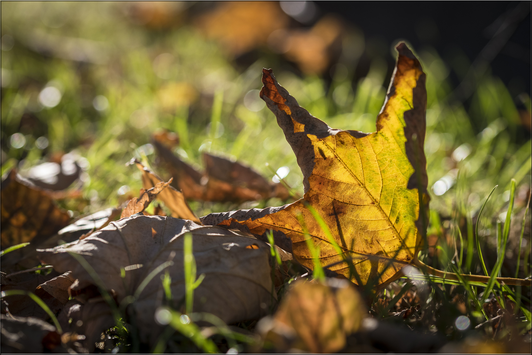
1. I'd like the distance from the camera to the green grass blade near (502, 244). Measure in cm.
21.8 cm.
